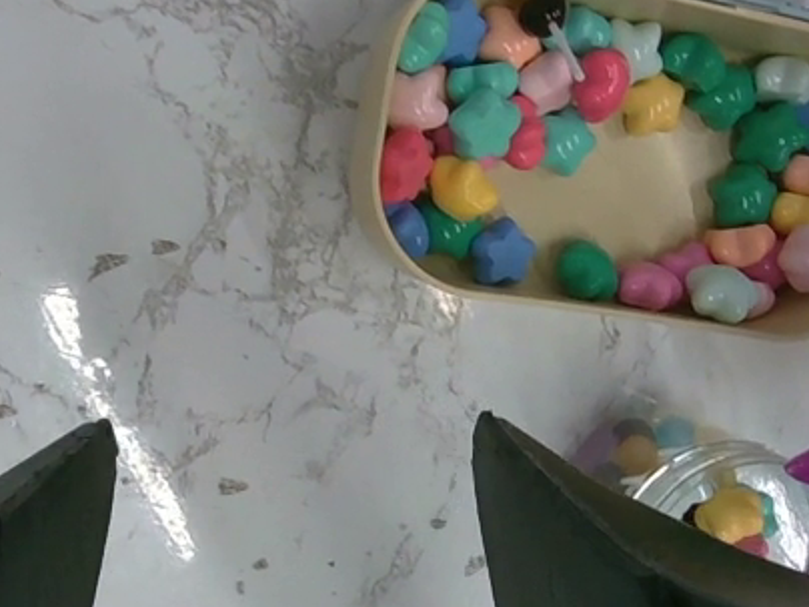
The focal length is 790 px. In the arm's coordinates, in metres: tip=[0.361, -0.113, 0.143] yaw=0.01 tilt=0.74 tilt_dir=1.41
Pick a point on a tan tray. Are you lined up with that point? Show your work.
Tan tray: pixel (637, 201)
Going straight down, the gripper lands at: (241, 336)
Offset right in the picture ≈ 0.146 m
Offset up in the picture ≈ 0.047 m
Picture right, in the arm's axes = (cos(yaw), sin(yaw)) = (cos(0.01), sin(0.01)) = (1.000, 0.010)
Picture up, in the arm's axes = (-sin(yaw), cos(yaw)) = (-0.010, 1.000)
Move = offset right · picture right + offset up · picture up = 0.146 · (1.000, 0.010) + 0.047 · (-0.010, 1.000) = (0.146, 0.048) m
Goal = tip + move = (0.361, -0.113) + (0.146, 0.048) = (0.507, -0.065) m
Length of the move = √(0.146² + 0.048²) = 0.154 m
Lined up (within 0.02 m)? 0.154 ≥ 0.02, so no
